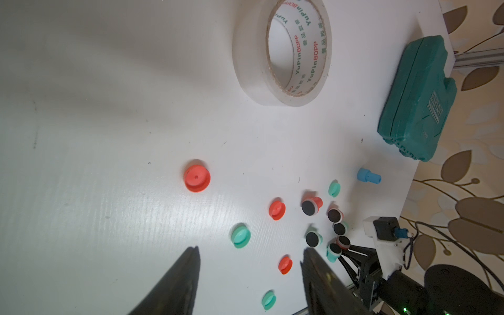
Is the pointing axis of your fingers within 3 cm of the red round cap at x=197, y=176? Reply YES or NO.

NO

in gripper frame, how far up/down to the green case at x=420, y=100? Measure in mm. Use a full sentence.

The gripper's vertical error to the green case at x=420, y=100, expressed in its own frame, is 27 mm up.

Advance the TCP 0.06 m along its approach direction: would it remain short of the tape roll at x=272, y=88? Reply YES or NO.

YES

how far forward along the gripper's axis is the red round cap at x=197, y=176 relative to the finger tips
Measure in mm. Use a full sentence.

Moving straight along its axis, the tool tip reaches the level of the red round cap at x=197, y=176 after 93 mm.

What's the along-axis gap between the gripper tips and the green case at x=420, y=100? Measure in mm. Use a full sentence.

Counting only the direction the gripper points, the green case at x=420, y=100 is ahead of the jaw tips by 285 mm.

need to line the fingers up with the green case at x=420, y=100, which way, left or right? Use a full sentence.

The green case at x=420, y=100 is positioned to the gripper's right.

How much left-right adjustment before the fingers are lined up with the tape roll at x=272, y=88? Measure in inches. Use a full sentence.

The side-to-side move that centers the gripper on the tape roll at x=272, y=88 is 0.7 in right.

